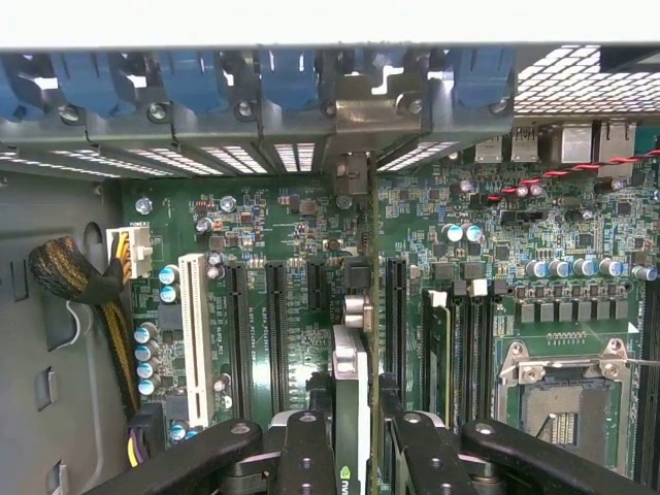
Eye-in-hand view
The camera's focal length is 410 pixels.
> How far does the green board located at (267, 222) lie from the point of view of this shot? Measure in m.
0.209 m
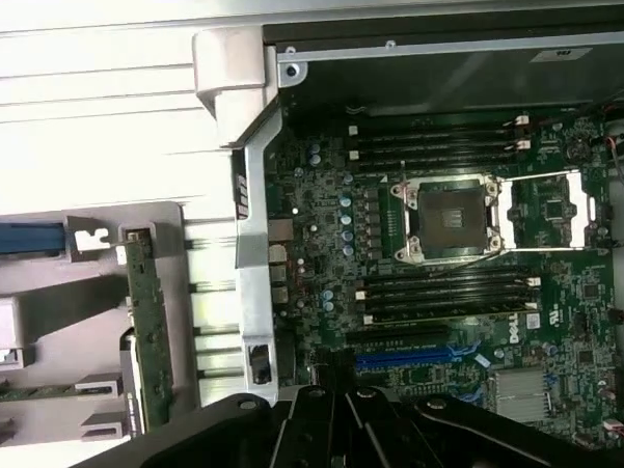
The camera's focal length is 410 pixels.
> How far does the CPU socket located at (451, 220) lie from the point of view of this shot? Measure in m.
0.355 m
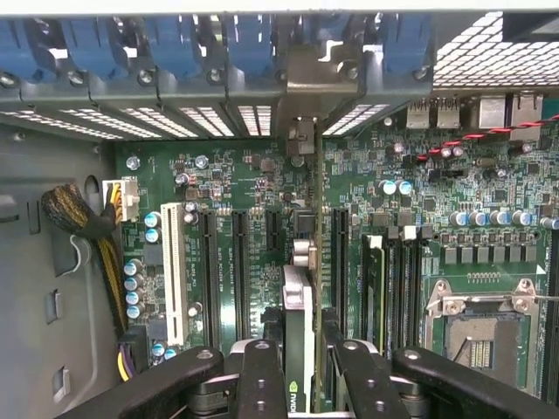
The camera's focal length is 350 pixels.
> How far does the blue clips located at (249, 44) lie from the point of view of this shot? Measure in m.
0.090 m
